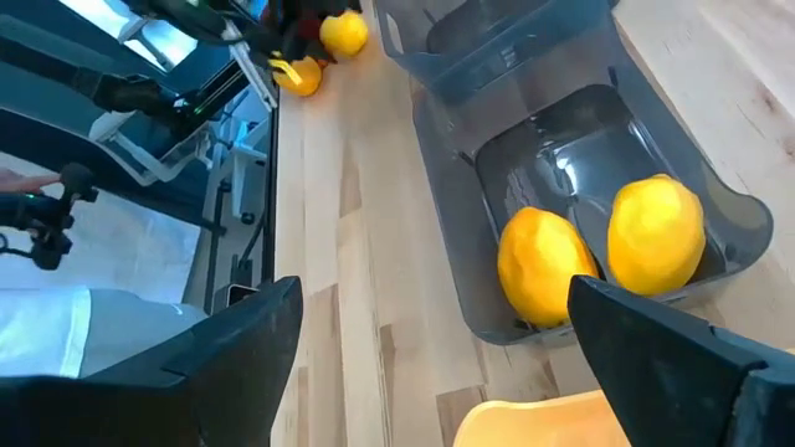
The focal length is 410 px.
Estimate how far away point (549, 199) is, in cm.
29.7
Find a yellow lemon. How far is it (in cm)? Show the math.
Position in the image: (544, 255)
Opposite edges: (513, 305), (570, 224)
Apparent size = √((570 − 513)² + (305 − 224)²) = 99 px
Physical size ≈ 6.1 cm
Distance = focal length × physical size ÷ apparent size = 410 × 6.1 ÷ 99 = 25.3 cm
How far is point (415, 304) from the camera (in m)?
0.334
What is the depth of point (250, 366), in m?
0.078
